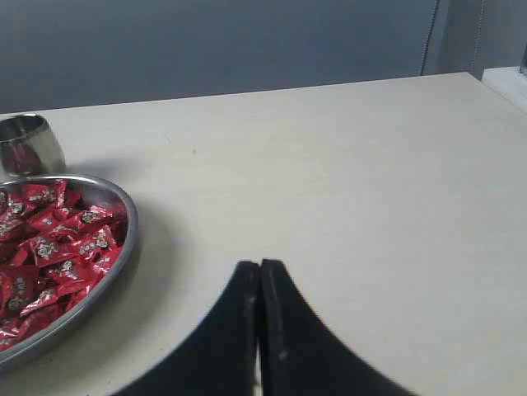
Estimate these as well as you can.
Is the small steel cup located on the left relative to the gripper in this image? Yes or no? yes
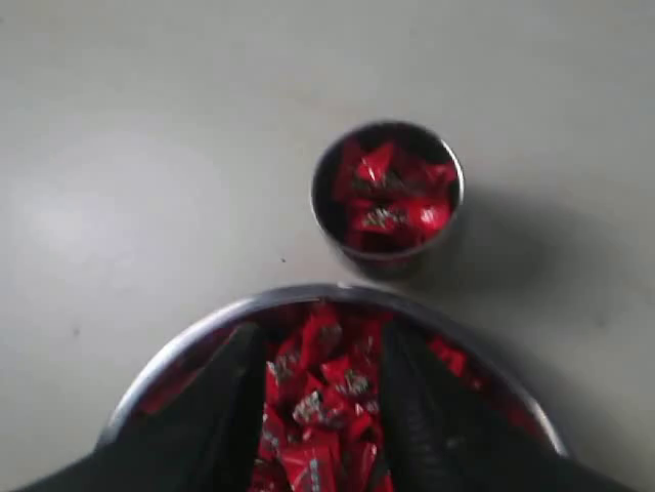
Is the cup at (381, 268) located on the left relative to the gripper in this image? Yes or no? no
